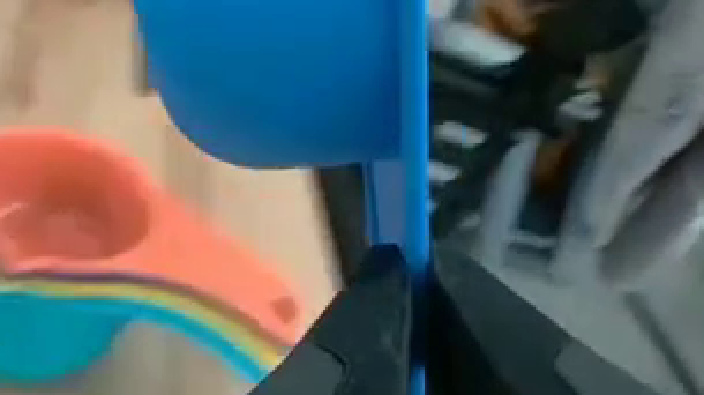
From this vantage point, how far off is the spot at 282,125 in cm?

~10.2 cm

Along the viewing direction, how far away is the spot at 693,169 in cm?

~113.6 cm

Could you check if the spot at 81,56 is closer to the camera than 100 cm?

yep

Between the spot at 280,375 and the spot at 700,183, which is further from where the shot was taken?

the spot at 700,183

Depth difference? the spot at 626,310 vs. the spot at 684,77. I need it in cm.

~136.2 cm

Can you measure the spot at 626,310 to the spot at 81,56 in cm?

~224.9 cm

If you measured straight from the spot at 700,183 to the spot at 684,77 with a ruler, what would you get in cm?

~19.3 cm

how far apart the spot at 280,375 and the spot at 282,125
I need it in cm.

~4.3 cm

